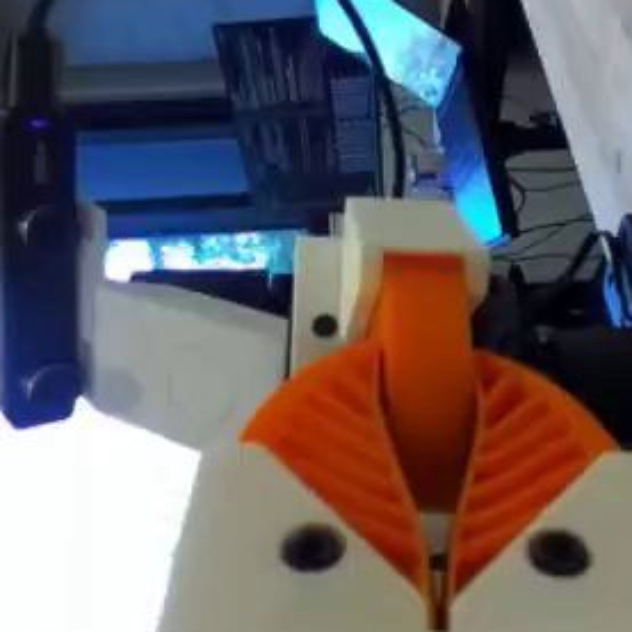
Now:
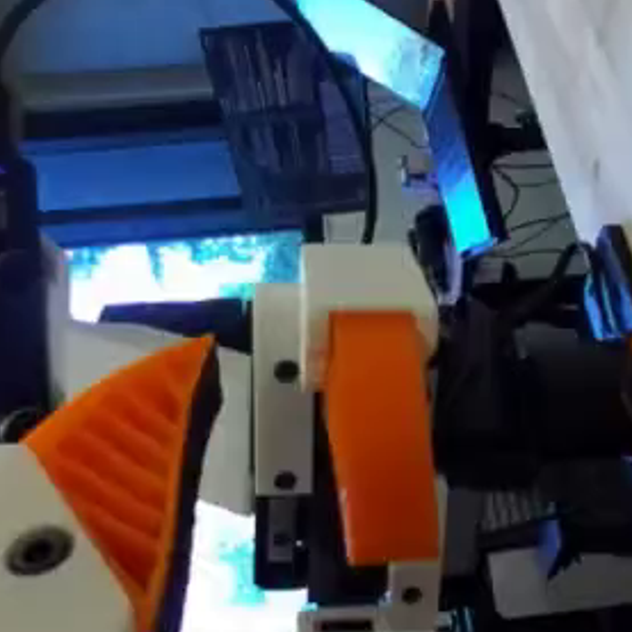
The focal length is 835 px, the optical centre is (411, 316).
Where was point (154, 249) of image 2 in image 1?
[155, 247]
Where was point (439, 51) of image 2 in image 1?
[456, 47]
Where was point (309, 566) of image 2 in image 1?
hidden
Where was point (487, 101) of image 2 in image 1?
[498, 103]
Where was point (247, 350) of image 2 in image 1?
[285, 311]
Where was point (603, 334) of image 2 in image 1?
[622, 322]
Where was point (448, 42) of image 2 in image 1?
[465, 38]
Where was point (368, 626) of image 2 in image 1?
hidden
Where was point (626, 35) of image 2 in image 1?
out of view
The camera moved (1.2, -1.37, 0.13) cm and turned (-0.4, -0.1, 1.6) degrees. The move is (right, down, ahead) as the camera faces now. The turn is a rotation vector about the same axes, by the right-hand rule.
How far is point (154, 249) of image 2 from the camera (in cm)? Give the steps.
Match in image 1: (155, 247)
Lens distortion: small
With the camera's turn undone = (155, 247) rotated by (0.4, 0.1, -1.6) degrees = (155, 248)
Disparity in x = 155 - 154 = 1 px, too small to triangulate
Depth ~ 311.1 cm
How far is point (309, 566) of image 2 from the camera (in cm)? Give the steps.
Match in image 1: hidden, so can't triangulate
Depth ~ 29.4 cm
